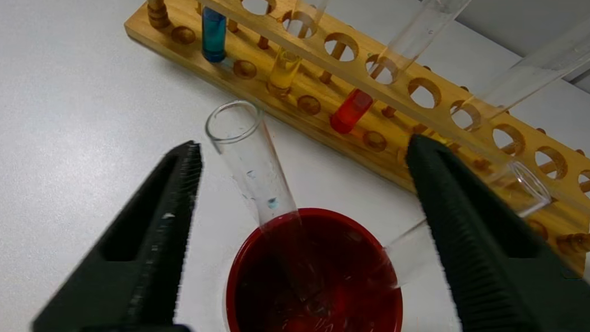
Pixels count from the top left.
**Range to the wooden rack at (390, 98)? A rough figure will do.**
~0.22 m

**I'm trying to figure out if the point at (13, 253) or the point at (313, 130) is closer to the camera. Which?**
the point at (13, 253)

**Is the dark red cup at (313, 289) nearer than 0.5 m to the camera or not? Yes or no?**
yes

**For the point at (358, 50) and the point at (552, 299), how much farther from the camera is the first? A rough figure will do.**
~0.16 m

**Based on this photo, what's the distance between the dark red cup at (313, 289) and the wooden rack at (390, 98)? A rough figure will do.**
~0.12 m

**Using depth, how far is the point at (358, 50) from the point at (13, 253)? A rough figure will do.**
~0.25 m

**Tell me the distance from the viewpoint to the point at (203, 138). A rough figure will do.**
~0.27 m

